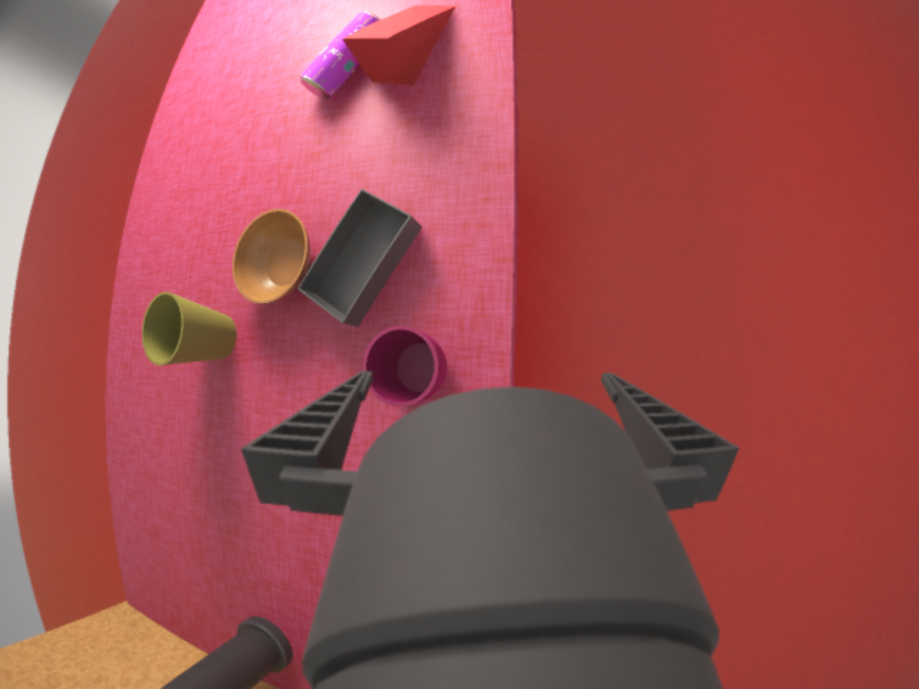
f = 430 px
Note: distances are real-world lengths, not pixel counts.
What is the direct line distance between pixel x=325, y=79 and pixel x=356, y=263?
25.8 centimeters
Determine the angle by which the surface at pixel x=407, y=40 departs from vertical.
0 deg
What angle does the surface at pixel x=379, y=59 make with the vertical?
0 deg
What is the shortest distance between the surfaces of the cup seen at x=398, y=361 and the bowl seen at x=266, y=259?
12.6 centimeters
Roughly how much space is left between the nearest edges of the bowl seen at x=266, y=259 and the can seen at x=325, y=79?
17.4 centimeters
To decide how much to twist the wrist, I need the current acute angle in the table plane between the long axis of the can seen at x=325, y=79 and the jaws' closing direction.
53 deg
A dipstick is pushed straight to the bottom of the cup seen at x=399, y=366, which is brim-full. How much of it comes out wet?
5.9 centimeters
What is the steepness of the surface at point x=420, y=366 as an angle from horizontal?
0 deg
